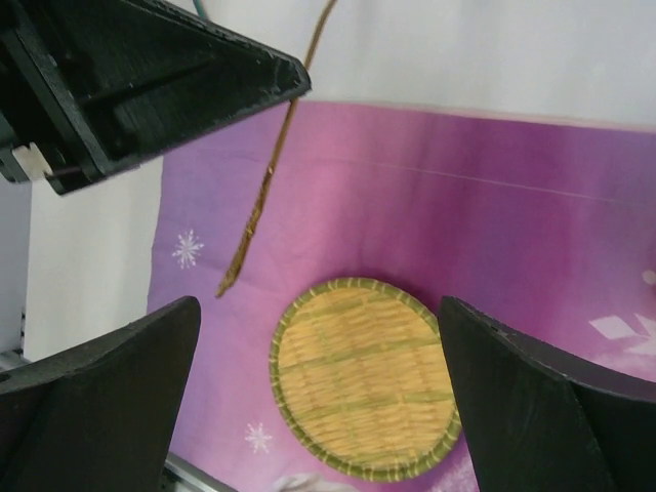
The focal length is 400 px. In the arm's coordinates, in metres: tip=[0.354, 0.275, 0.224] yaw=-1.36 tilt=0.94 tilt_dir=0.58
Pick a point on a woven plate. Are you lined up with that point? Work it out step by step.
Woven plate: pixel (364, 377)
Going straight down, the gripper lands at: (427, 271)
Offset right in the image ≈ -0.054 m
Offset up in the image ≈ -0.097 m
Image right, in the arm's axes = (cos(yaw), sin(yaw)) = (cos(-1.36), sin(-1.36)) = (0.209, -0.978)
Image up, in the arm's axes = (-sin(yaw), cos(yaw)) = (0.978, 0.209)
Move = offset right × image right + offset up × image up = -0.054 × (0.209, -0.978) + (-0.097) × (0.978, 0.209) = (-0.106, 0.033) m
Target = tip + move = (0.354, 0.275) + (-0.106, 0.033) = (0.248, 0.308) m
Length of the move = √((-0.106)² + 0.033²) = 0.111 m
Lined up (within 0.02 m)? 0.111 ≥ 0.02, so no
